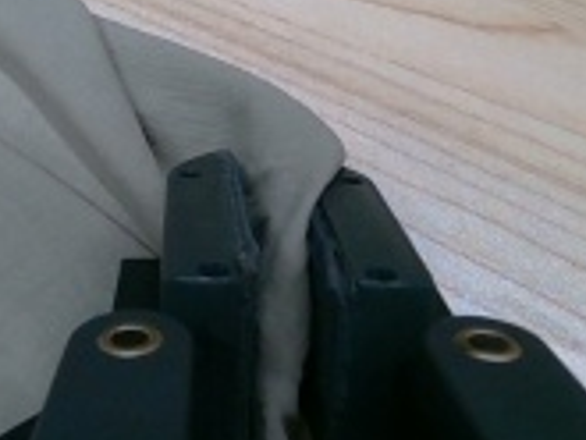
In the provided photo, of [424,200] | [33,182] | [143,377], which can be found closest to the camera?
[143,377]

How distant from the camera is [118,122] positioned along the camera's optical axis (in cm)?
10.9

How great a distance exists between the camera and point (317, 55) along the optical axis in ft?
0.453

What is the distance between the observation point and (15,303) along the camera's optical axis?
0.095 m

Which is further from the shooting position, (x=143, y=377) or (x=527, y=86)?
(x=527, y=86)

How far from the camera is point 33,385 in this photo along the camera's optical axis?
0.091m

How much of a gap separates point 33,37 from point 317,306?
66 millimetres

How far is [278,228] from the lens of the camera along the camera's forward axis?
0.309 feet

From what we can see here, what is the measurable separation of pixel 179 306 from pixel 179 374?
1.2 cm

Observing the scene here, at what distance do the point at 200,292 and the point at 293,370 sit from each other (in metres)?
0.018

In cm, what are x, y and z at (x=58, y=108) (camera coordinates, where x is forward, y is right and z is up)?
(11.1, -3.5, 1.7)

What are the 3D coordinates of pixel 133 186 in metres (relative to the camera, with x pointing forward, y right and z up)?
(0.102, -0.022, 0.005)

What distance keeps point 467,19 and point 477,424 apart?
0.100 m

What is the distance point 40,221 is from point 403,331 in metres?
0.052

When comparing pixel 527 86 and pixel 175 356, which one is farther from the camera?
pixel 527 86

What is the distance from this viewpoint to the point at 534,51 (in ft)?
0.467

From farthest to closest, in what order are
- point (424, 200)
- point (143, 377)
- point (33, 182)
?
point (424, 200) > point (33, 182) > point (143, 377)

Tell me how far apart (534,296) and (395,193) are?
2.6 cm

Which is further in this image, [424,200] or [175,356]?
[424,200]

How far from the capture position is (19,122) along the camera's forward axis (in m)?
0.111

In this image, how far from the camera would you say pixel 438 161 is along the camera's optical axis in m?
0.131

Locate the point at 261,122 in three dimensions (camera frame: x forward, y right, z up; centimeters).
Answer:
(10.5, -0.5, 1.3)

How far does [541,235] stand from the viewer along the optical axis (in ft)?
0.413
